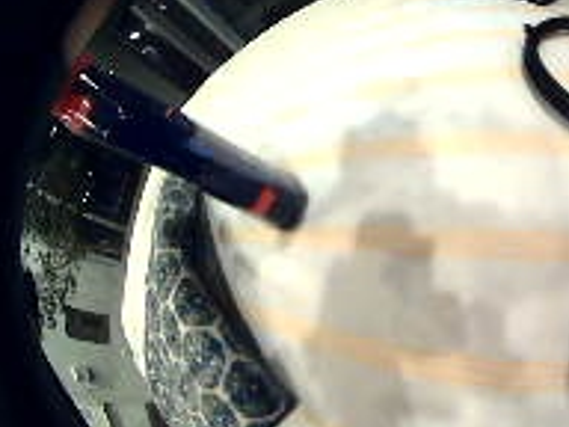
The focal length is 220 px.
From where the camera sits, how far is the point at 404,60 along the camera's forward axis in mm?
154

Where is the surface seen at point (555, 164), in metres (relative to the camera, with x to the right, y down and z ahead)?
(0.135, -0.031, 0.057)

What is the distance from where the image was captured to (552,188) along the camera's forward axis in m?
0.057

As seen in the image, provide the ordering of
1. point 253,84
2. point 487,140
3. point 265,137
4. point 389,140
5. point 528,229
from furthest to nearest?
point 253,84 → point 265,137 → point 389,140 → point 487,140 → point 528,229

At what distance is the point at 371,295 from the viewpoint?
114 millimetres

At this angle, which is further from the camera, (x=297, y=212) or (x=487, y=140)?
(x=297, y=212)

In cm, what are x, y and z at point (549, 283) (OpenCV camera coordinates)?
(11.4, 3.1, 4.9)

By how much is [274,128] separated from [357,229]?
163mm

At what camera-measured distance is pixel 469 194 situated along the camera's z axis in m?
0.091

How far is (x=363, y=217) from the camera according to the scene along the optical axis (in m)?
0.134

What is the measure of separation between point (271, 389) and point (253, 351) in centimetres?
4.5

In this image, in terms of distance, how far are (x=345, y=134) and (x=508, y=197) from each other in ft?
0.411

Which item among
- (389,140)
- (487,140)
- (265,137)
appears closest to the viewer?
(487,140)

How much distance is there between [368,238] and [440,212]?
0.045m

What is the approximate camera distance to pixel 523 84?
0.077 m

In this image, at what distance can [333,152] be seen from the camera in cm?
17.0

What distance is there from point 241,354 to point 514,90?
265 mm

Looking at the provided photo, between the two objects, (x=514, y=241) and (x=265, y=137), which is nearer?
(x=514, y=241)

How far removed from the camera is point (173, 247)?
225 millimetres

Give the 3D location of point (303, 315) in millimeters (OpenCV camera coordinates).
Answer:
(10, 69, 145)

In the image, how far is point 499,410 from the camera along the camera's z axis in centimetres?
4.5

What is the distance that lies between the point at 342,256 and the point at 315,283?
0.027 metres
